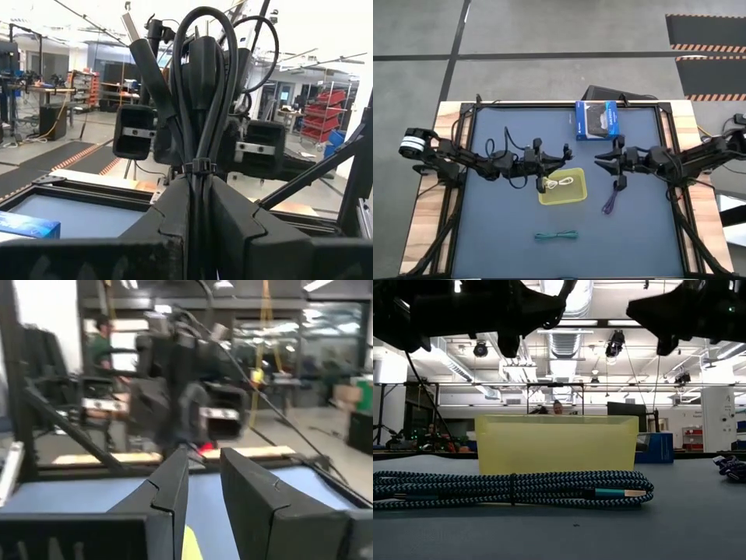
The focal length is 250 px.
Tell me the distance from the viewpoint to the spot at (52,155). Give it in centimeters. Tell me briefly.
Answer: About 329 centimeters from the camera.
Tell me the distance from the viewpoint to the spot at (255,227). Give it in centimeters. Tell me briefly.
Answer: About 6 centimeters from the camera.
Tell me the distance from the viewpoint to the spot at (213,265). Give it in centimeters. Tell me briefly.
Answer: About 9 centimeters from the camera.
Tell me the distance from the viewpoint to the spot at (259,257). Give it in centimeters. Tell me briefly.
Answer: About 6 centimeters from the camera.
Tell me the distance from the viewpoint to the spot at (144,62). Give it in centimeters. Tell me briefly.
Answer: About 12 centimeters from the camera.
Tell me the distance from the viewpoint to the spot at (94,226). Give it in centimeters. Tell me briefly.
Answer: About 49 centimeters from the camera.
